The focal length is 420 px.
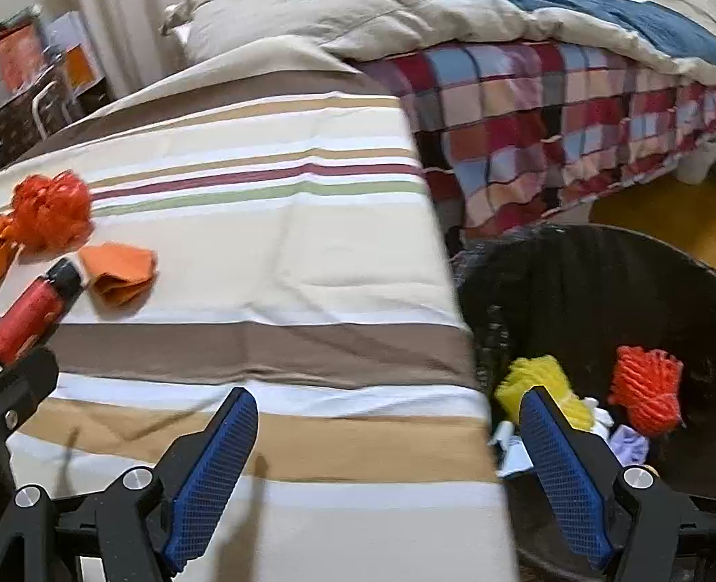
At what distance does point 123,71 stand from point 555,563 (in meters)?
2.15

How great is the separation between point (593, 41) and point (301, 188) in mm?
644

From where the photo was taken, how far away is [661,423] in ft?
0.82

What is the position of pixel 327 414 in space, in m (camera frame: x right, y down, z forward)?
(-0.011, 0.042, 0.138)

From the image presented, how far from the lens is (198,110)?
1.133 feet

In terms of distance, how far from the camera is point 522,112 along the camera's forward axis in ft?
1.89

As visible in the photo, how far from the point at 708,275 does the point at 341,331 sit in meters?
0.30

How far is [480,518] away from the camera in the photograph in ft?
0.36

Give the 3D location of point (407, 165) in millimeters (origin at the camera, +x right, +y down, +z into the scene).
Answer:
(29, -76, 244)

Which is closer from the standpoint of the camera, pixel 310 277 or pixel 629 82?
pixel 310 277

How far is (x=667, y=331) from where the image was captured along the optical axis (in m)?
0.29

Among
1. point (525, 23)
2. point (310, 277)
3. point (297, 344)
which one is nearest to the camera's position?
point (297, 344)

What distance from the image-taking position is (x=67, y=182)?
224 mm

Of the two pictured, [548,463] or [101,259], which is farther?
[101,259]

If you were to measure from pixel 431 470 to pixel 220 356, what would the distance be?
0.299ft

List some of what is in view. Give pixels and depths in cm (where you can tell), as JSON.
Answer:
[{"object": "yellow net ball", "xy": [532, 382]}, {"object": "orange-red net ball", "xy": [648, 392]}, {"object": "bed", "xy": [525, 133], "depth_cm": 60.5}]

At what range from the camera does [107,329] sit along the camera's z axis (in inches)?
6.99

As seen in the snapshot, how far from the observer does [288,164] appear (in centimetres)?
25.7
